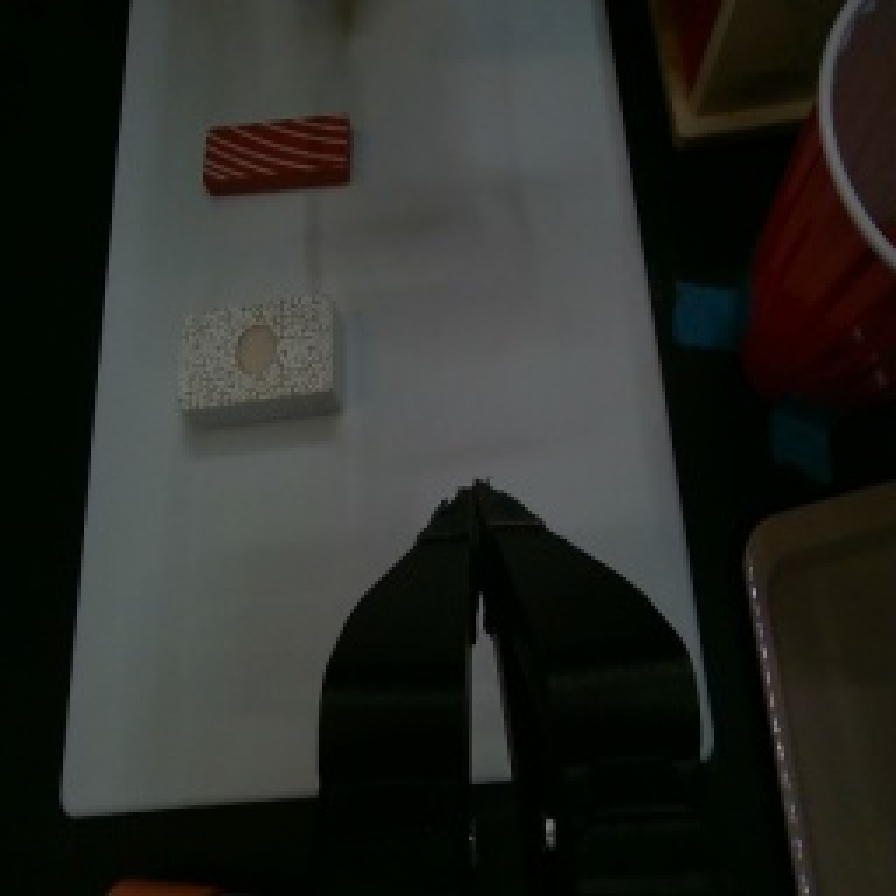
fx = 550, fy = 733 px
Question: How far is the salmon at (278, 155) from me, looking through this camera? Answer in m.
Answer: 0.273 meters

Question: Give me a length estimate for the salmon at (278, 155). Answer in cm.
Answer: 7.4 centimeters

